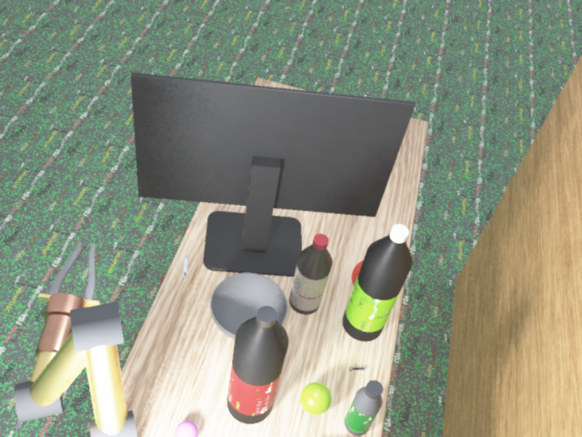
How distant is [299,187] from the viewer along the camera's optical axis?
133.2 cm

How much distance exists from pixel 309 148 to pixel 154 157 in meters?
0.30

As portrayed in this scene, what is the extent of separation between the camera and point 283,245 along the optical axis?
147.7 cm

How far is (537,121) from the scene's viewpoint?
9.932 ft

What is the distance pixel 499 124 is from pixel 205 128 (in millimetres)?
2105

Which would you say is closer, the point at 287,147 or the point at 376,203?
the point at 287,147

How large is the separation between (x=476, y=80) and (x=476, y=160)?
1.928ft

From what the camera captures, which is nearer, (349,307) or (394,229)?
(394,229)

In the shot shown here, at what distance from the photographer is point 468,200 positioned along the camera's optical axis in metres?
2.62

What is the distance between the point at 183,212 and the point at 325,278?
1195 mm

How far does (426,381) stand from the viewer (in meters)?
2.06

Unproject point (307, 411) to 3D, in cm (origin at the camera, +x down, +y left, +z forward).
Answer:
(36.1, -3.1, 121.0)

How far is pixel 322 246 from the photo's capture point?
48.39 inches

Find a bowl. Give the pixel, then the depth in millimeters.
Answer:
[245, 300], 1371 millimeters

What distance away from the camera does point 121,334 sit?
0.90 meters

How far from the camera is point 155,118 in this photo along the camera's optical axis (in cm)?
119.3

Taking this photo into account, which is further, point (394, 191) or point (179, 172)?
point (394, 191)

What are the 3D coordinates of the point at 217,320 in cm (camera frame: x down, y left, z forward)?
(20.5, 14.8, 131.0)
